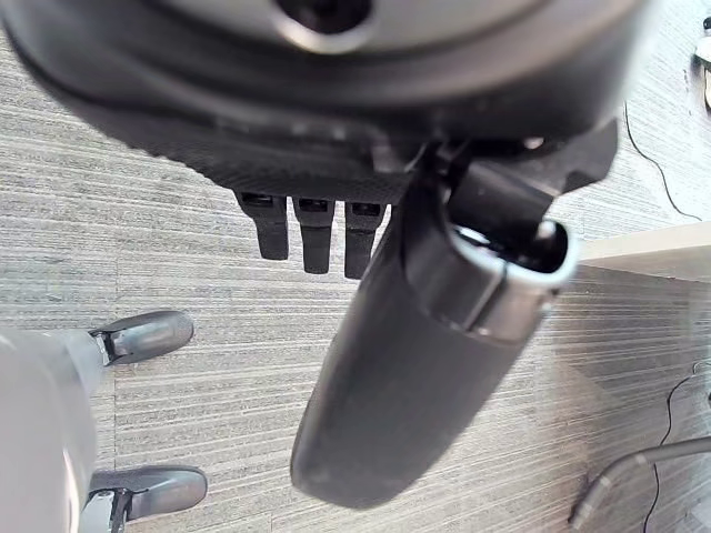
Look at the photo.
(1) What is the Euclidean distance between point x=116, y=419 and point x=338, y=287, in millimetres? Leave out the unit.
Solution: 412
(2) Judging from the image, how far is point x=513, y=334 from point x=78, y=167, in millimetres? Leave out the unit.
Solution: 679
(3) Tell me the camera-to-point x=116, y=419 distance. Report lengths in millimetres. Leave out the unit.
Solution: 513
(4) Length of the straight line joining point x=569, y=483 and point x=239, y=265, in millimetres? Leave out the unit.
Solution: 1045
